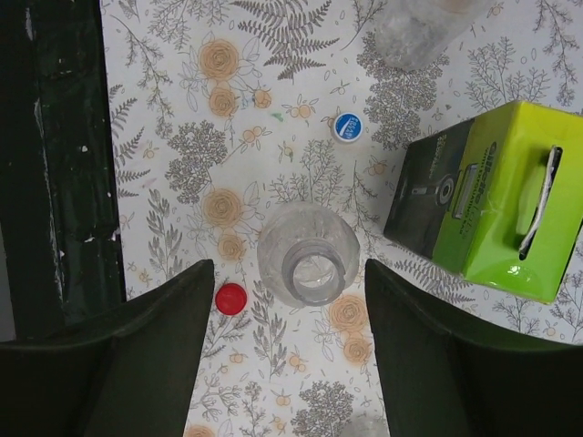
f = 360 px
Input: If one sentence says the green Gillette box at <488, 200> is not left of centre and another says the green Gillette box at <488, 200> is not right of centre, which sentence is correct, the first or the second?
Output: The first.
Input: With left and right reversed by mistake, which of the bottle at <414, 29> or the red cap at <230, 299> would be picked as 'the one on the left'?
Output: The bottle.
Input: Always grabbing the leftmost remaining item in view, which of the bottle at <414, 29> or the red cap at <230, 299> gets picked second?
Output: The bottle.
